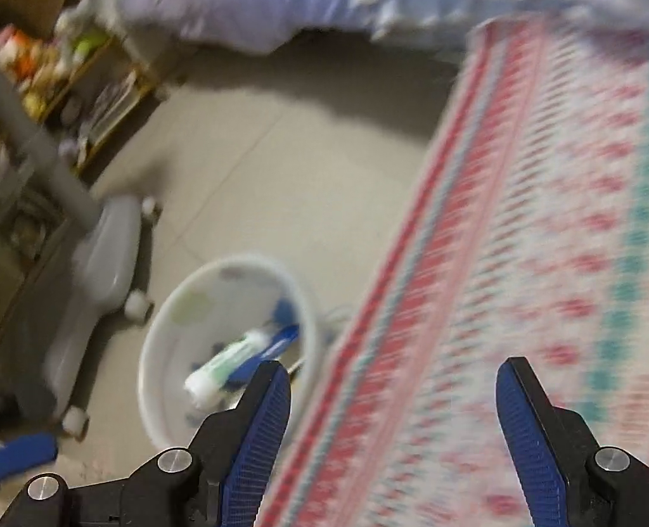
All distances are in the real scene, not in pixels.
Straight-line distance, point 629,42 to point 494,477: 12.3 inches.
Point 445,486 sits 7.4 inches from the camera.
The camera's distance to point 493,365 is greater than its distance to point 604,405 by 1.7 inches.
